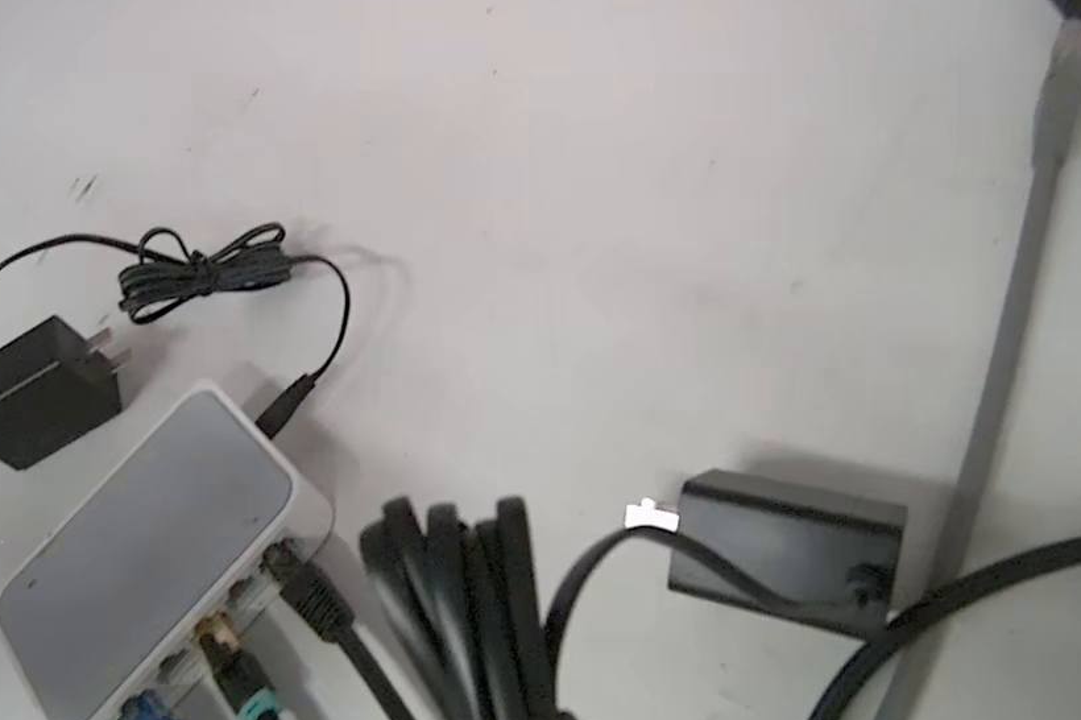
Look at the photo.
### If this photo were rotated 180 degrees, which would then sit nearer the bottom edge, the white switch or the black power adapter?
the black power adapter

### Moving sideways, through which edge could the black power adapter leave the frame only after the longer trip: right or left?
right

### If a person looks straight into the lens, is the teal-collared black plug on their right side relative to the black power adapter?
no

